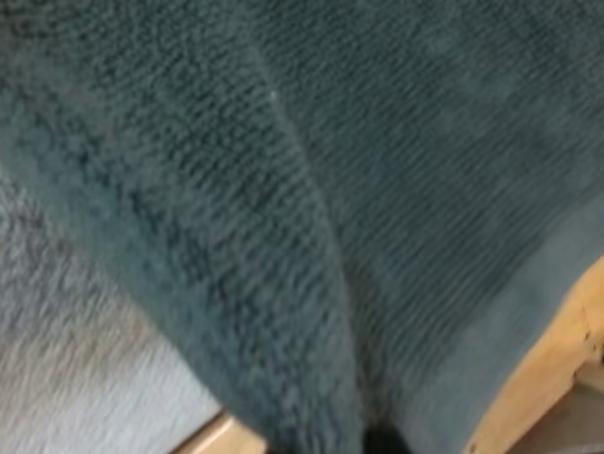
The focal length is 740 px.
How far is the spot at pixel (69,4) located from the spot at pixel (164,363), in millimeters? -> 108 mm.
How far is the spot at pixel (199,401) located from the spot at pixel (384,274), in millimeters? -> 83 mm.
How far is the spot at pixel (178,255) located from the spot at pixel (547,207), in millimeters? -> 86 mm.
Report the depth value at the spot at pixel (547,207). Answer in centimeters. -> 15.4 cm.
